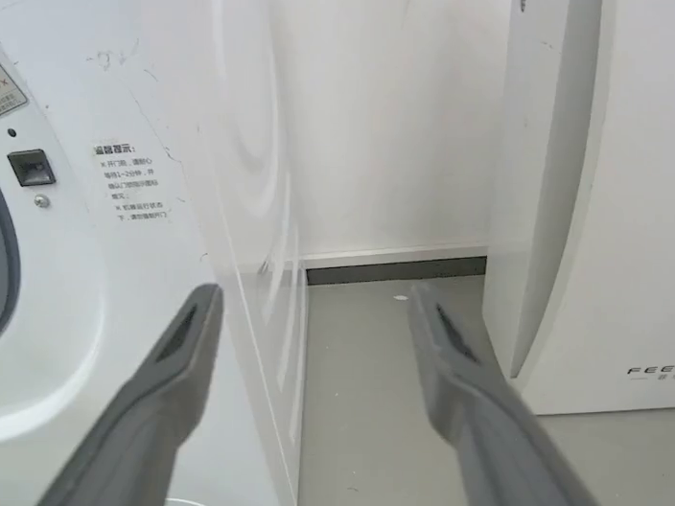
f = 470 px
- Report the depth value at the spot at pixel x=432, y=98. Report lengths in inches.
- 29.6 inches from the camera.
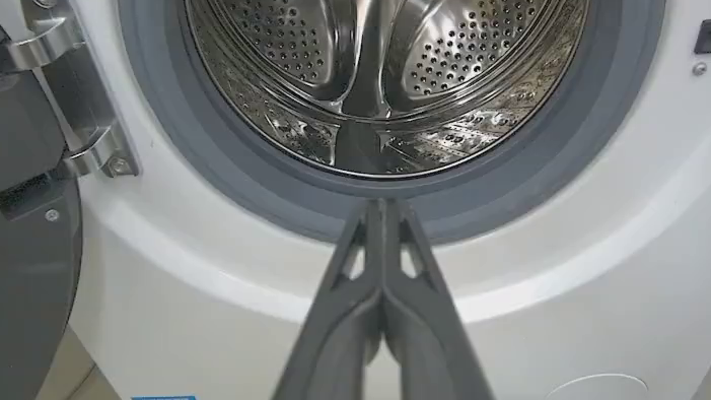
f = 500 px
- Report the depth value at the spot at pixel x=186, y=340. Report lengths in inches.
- 18.5 inches from the camera.
